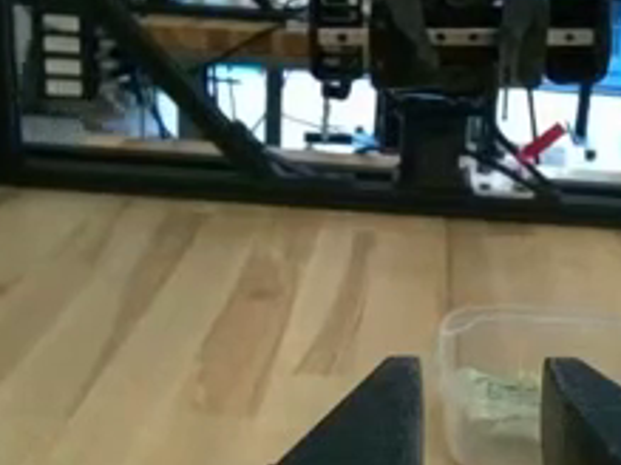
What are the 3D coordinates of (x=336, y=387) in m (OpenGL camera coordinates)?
(0.015, -0.081, -0.487)

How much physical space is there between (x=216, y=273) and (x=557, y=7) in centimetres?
28.0

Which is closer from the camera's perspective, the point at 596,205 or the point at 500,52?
the point at 500,52

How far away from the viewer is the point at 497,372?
0.477 meters

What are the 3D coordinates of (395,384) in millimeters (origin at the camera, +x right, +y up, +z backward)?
(9, -16, -95)

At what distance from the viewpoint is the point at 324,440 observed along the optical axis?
0.081 m

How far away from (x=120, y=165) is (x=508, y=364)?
1.401ft

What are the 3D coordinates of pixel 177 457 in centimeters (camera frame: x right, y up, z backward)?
(-5.9, -10.2, -42.5)

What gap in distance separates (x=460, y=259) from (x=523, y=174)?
0.456 ft

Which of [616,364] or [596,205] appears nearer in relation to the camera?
[616,364]

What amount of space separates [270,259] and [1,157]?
0.880 ft

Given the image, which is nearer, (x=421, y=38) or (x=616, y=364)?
(x=616, y=364)

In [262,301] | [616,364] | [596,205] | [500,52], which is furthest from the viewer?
[596,205]

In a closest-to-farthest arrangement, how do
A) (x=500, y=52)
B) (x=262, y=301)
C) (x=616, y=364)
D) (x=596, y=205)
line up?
(x=616, y=364), (x=500, y=52), (x=262, y=301), (x=596, y=205)

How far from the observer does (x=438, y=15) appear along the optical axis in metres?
0.560

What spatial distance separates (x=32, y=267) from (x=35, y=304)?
0.060 meters

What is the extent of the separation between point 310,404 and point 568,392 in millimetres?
383

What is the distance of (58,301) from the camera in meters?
0.582

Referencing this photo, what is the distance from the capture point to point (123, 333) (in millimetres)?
545

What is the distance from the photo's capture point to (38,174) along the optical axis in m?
0.792

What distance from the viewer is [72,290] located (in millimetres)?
597

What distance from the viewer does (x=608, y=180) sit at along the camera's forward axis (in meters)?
0.802

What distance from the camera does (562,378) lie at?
0.098 m
